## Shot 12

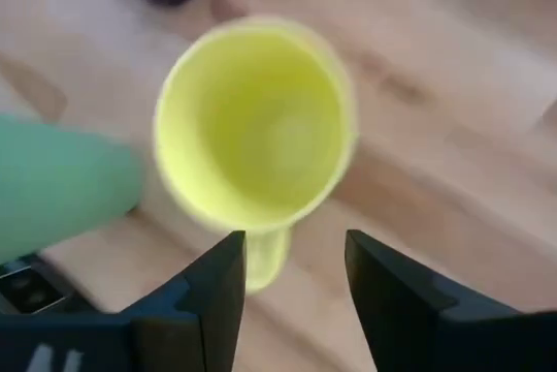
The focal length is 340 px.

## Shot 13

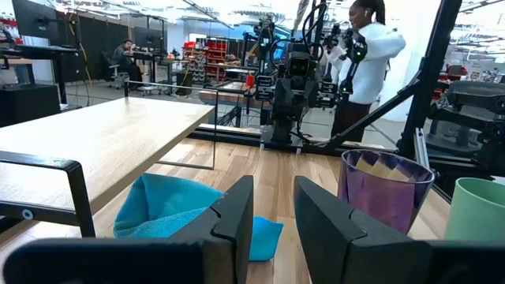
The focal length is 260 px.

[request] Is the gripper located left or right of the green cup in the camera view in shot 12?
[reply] right
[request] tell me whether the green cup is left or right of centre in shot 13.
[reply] right
